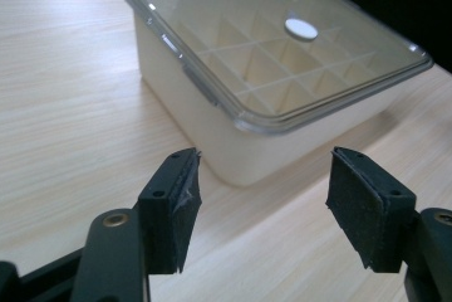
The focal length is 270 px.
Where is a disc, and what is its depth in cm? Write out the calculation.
Position in the image: (299, 28)
Edges: (285, 23), (317, 36)
Apparent size = √((317 − 285)² + (36 − 23)²) = 35 px
Actual size ≈ 3.4 cm
Depth = focal length × actual size / apparent size = 270 × 3.4 / 35 = 26.2 cm
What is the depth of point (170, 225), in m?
0.07
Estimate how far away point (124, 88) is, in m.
0.28
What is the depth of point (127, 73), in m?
0.29
